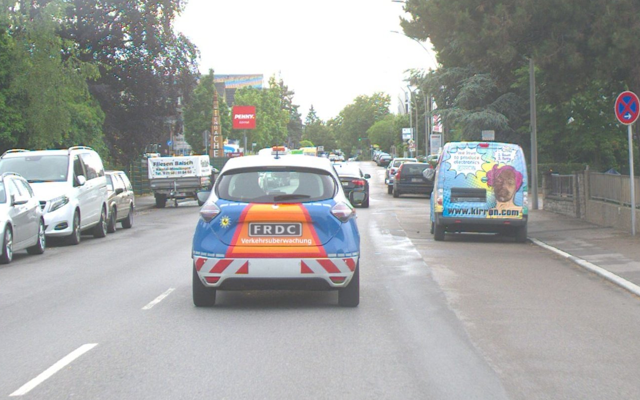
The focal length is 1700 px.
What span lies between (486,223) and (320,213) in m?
16.5

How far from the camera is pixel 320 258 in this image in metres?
16.3

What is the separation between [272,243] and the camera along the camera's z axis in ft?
53.6

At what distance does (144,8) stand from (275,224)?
1980 inches

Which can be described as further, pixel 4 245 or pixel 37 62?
pixel 37 62

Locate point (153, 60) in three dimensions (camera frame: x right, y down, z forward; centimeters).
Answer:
(-648, -541, 6614)

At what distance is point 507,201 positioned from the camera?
31.0m

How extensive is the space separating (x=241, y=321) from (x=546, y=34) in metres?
26.1

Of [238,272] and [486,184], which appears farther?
[486,184]

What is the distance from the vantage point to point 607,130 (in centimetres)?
6679

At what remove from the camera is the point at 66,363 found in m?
12.6

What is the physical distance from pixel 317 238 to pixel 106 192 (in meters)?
18.5

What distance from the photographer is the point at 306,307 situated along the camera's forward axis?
1669cm

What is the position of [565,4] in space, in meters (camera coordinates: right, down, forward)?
(4.93, -3.89, 33.98)

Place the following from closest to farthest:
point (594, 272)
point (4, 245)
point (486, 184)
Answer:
point (594, 272), point (4, 245), point (486, 184)

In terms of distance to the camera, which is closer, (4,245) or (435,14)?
(4,245)

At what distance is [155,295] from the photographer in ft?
61.9

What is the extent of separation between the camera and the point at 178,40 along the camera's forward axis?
2589 inches

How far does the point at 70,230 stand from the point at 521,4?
10020 millimetres

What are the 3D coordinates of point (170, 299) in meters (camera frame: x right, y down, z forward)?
(-1.59, 1.06, 18.10)

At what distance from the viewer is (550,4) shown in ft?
111

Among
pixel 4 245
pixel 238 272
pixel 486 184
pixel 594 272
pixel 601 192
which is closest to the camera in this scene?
pixel 238 272

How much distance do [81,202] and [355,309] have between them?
16363mm
